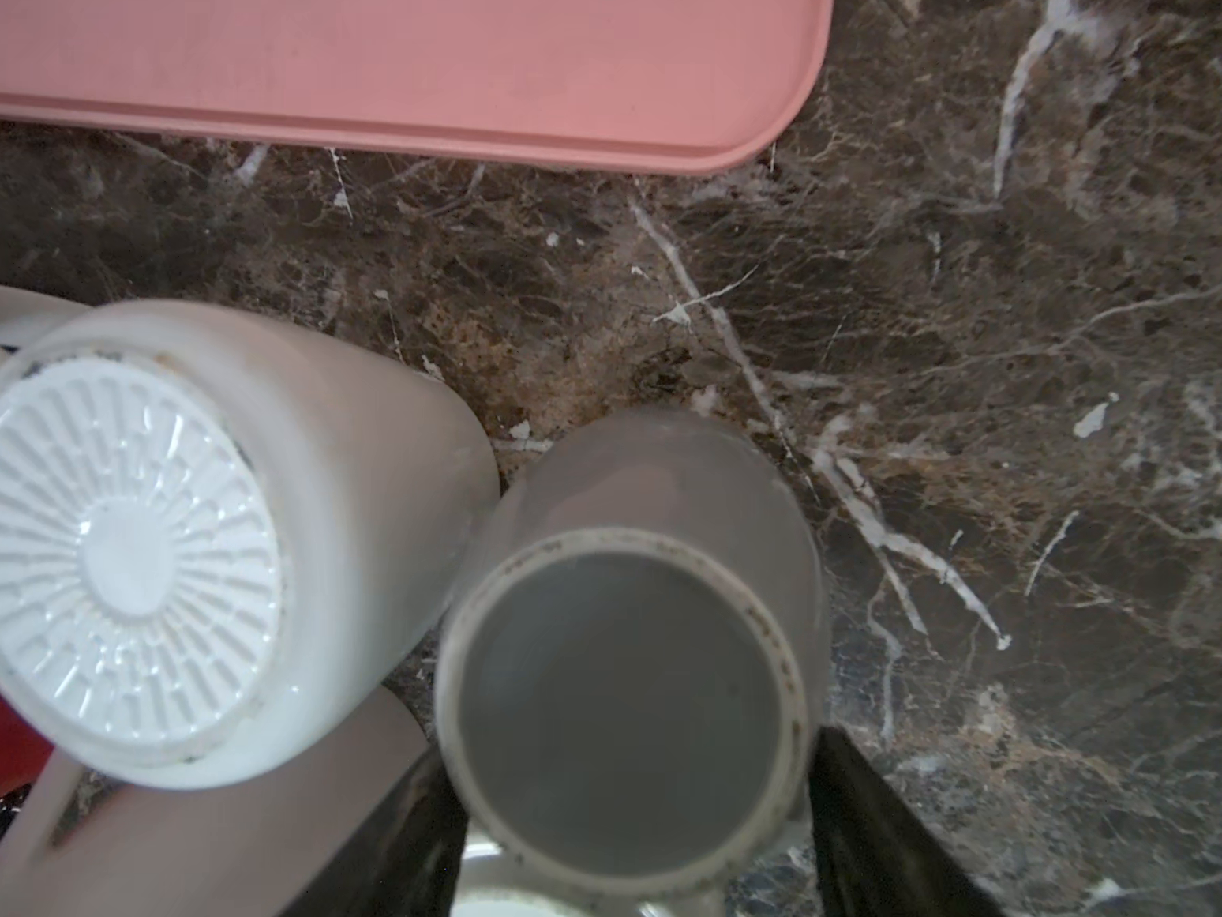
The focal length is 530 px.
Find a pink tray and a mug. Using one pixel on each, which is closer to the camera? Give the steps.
Pink tray: pixel (610, 78), depth ≈ 16.0 cm
Mug: pixel (221, 493), depth ≈ 9.3 cm
Compare the depths: 9.3 < 16.0
Closer: mug
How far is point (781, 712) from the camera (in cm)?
7.8
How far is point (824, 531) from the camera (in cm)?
16.7
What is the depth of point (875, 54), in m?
0.153
